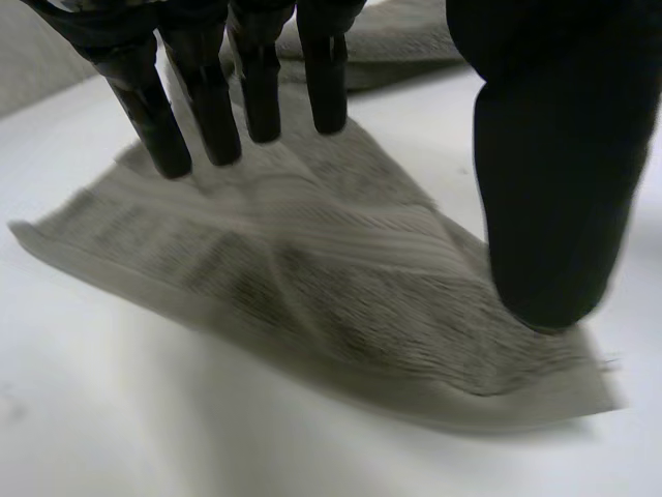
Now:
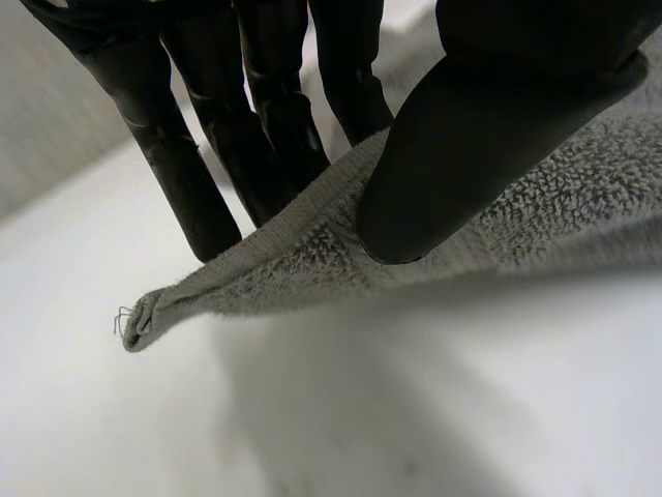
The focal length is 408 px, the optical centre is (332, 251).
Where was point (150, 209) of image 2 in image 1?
out of view
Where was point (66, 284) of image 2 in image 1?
out of view
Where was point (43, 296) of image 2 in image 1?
out of view
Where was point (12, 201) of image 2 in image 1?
out of view
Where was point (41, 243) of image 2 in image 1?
out of view
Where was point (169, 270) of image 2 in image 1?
out of view
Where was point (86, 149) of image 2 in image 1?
out of view
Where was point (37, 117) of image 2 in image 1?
out of view
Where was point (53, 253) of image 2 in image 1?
out of view
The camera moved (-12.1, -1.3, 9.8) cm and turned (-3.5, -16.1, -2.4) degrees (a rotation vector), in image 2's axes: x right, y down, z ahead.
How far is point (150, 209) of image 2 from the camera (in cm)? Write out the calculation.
In image 1: out of view, so can't triangulate
Depth ≈ 40.0 cm
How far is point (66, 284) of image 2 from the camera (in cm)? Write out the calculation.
In image 1: out of view, so can't triangulate
Depth ≈ 36.0 cm
